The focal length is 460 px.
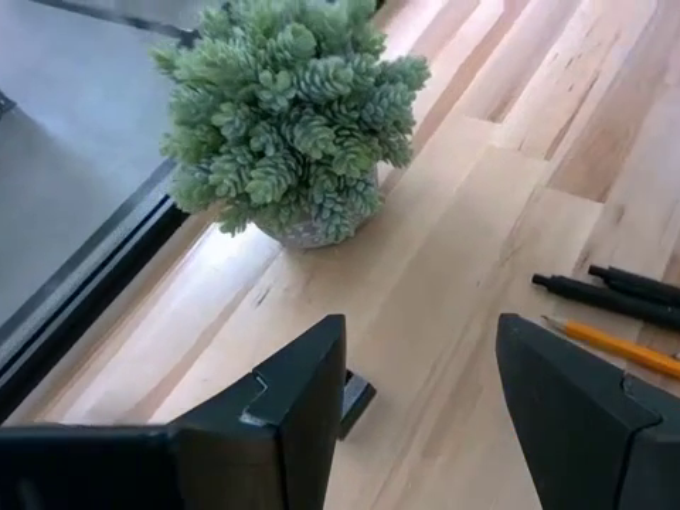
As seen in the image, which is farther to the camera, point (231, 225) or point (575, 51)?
point (575, 51)

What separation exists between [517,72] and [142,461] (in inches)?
15.28

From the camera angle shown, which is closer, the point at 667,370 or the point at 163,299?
the point at 667,370

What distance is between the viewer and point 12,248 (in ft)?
6.434

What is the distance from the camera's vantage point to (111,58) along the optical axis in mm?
2587

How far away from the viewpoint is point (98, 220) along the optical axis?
6.188 ft

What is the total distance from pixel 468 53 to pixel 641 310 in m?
0.263

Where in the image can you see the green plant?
(286, 121)

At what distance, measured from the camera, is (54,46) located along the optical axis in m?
2.874

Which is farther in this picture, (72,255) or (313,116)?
(72,255)

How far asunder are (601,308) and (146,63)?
2.674m

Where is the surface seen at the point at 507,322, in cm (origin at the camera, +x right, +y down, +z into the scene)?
(3.7, 1.5, 9.8)

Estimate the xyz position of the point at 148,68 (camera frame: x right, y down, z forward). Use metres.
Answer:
(-0.957, -0.938, 2.414)

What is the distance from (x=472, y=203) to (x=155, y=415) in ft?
0.783

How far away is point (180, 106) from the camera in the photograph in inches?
9.21

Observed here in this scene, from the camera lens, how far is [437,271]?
0.279 metres

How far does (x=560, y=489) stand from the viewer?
73 mm

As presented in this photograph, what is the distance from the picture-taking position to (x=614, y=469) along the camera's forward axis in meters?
0.057
